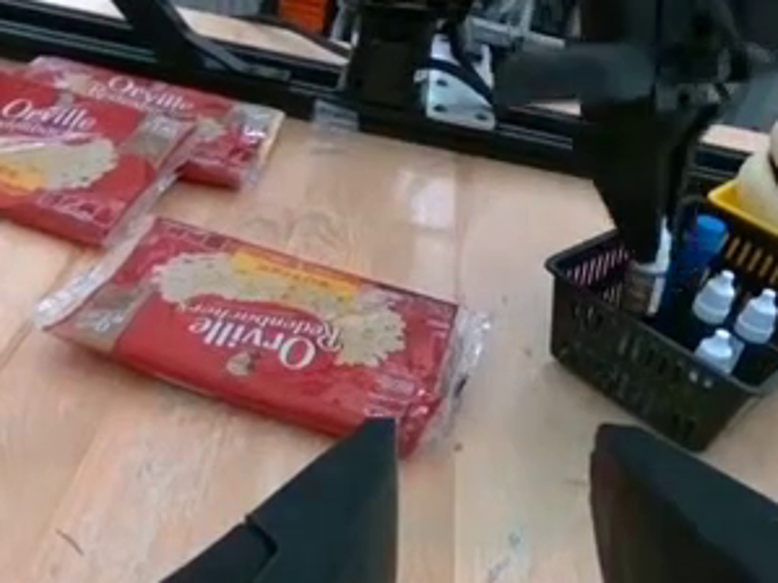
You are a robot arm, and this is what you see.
Q1. the depth at the red food packet @ (305, 342)? Report lengths in millimetres.
A1. Approx. 361 millimeters.

Q2. What's the span of the red food packet @ (305, 342) along its longest direction? Report lengths in millimetres.
A2. Approx. 181 millimeters.

